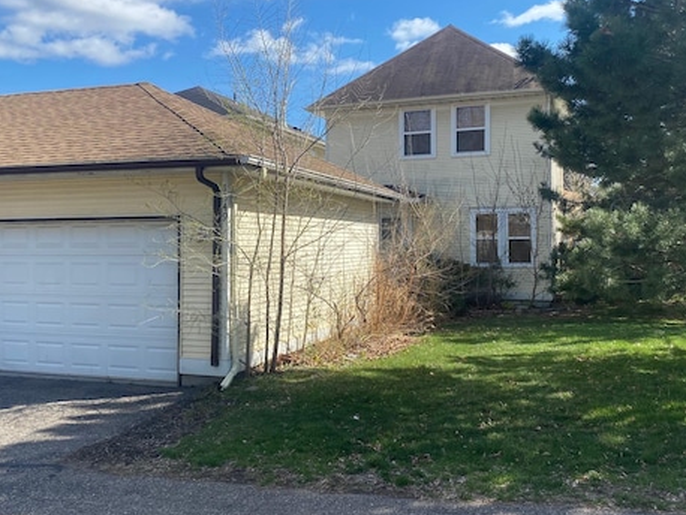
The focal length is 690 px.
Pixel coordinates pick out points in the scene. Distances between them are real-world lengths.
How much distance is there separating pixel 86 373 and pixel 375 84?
11754mm

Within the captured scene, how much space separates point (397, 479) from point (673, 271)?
5.65 metres

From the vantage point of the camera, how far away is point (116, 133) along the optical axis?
32.3ft

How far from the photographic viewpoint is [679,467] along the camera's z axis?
554 centimetres

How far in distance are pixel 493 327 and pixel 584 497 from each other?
344 inches

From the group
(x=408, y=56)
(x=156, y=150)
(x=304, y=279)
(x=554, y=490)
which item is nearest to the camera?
(x=554, y=490)

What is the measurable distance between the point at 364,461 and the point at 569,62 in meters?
4.31

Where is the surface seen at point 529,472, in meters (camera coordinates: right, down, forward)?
(1.46, 1.69, 5.50)

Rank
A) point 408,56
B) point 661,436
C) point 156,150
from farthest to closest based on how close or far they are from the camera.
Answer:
point 408,56, point 156,150, point 661,436

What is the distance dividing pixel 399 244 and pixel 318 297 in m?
2.05

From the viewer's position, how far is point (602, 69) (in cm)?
629

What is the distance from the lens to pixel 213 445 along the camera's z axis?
20.7 ft

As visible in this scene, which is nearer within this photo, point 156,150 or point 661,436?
point 661,436

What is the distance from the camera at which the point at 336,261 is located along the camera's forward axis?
39.2 feet

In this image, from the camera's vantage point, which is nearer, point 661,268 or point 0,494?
point 0,494

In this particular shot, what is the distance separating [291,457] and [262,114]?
174 inches

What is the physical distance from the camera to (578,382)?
8.44 meters

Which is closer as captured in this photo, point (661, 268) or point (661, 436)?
point (661, 436)

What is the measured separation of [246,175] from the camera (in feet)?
28.7

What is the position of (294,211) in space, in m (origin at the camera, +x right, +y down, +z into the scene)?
(-0.74, -0.69, 10.30)

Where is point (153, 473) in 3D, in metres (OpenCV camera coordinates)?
(-1.56, 1.78, 5.67)

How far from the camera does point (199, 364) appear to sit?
8.78 meters

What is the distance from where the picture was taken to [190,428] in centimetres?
690
